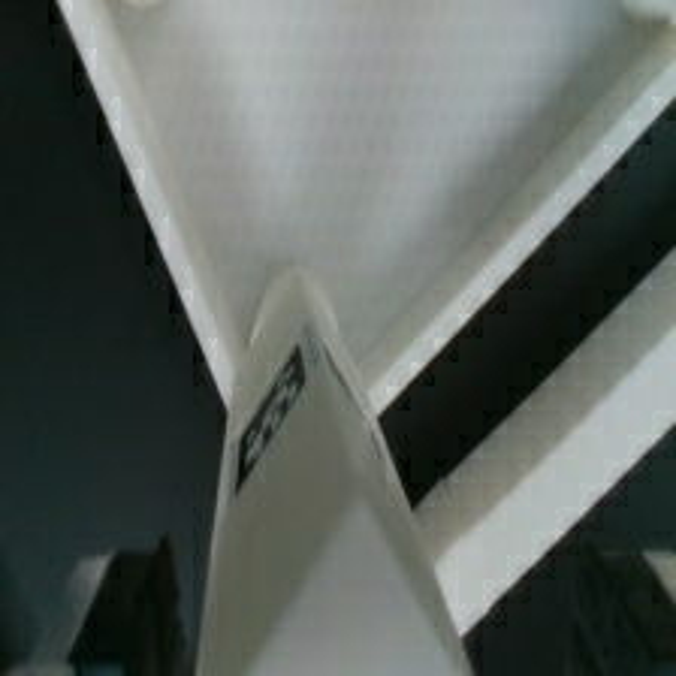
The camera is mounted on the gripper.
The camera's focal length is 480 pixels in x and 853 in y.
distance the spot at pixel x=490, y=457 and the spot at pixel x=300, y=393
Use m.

0.130 m

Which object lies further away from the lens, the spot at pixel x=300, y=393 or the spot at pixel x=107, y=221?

the spot at pixel x=107, y=221

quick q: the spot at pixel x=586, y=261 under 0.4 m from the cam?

yes

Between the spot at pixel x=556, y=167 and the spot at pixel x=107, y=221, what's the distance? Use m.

0.176 m

